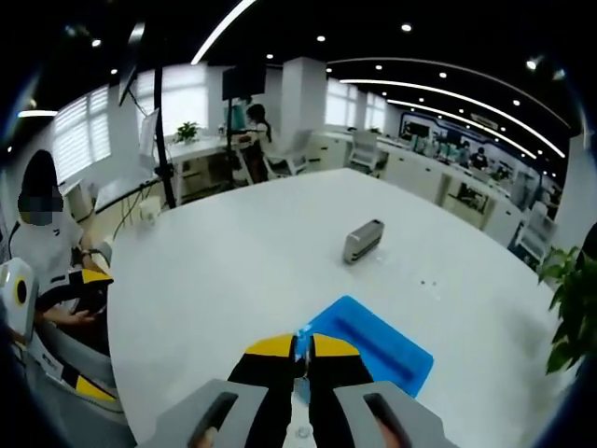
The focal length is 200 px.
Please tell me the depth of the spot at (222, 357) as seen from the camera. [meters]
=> About 0.228 m from the camera.
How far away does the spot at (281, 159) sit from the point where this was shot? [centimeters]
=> Maybe 210.7 cm.
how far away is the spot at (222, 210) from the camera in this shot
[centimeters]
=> Somewhere near 57.2 cm.
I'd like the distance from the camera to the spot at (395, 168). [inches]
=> Depth: 90.5 in.
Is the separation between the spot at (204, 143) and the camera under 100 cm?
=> No
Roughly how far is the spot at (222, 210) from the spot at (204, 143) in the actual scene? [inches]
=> They're about 84.9 in apart.
